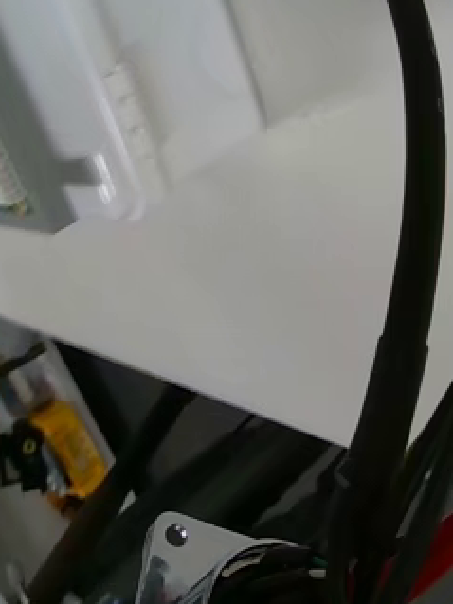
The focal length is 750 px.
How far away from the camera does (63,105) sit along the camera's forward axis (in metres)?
0.36

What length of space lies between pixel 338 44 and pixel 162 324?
332 mm

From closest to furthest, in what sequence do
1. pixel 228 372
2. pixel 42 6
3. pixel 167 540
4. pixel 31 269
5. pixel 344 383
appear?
pixel 167 540, pixel 42 6, pixel 344 383, pixel 228 372, pixel 31 269

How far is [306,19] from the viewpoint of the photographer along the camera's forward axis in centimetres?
36.4

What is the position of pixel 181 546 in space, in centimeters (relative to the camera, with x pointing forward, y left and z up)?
(10.8, 0.7, -3.6)

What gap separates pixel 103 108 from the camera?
0.36 metres

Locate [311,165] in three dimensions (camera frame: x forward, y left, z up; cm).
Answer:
(41.1, -4.7, 7.5)

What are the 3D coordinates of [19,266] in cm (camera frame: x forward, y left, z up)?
(80.9, 22.1, 3.8)

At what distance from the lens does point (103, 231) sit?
63.2cm

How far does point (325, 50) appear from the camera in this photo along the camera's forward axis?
36.4cm

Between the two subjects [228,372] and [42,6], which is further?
[228,372]

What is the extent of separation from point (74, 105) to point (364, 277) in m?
0.18

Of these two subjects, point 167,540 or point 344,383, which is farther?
point 344,383

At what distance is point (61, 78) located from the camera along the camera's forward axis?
1.158 ft

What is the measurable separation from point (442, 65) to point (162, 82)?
0.475 feet

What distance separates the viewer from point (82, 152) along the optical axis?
0.37 m

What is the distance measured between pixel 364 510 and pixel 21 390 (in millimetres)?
2103

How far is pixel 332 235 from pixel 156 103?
124 mm

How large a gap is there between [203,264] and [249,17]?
197 mm

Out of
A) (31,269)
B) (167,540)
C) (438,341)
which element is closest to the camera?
(167,540)

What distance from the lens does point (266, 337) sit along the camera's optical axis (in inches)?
20.89

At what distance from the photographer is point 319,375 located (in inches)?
19.98

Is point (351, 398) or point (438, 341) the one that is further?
point (351, 398)
